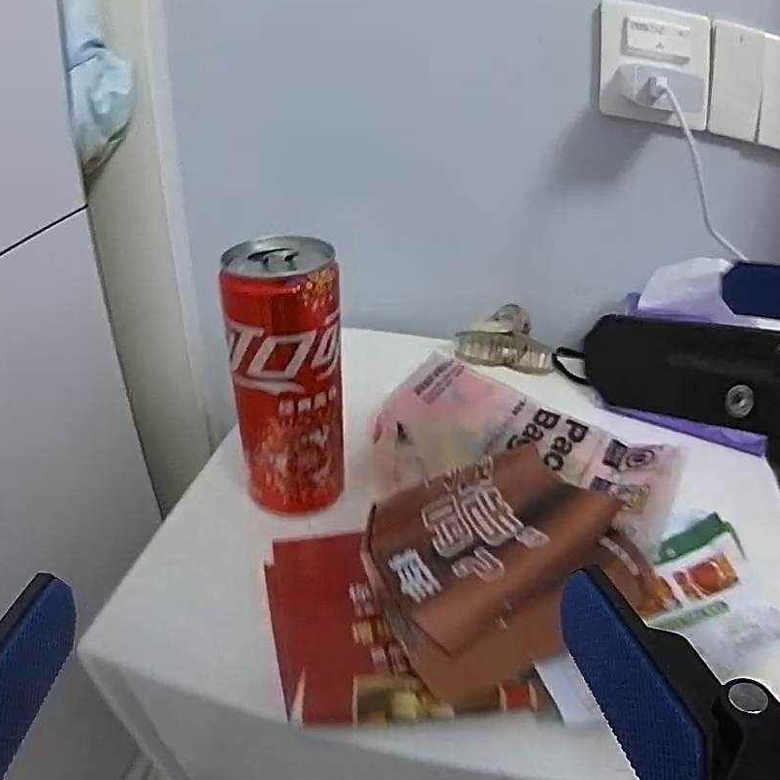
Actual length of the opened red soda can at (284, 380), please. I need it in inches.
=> Looks like 5.9 inches.
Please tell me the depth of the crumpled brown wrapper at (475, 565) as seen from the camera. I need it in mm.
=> 282 millimeters or so.
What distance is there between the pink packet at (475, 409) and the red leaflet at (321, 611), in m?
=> Best guess: 0.184 meters.
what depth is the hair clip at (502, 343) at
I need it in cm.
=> Roughly 44.6 centimeters from the viewpoint.
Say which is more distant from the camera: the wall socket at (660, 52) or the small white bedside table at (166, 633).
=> The wall socket, I'd say.
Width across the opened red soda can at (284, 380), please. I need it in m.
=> It's about 0.055 meters across.
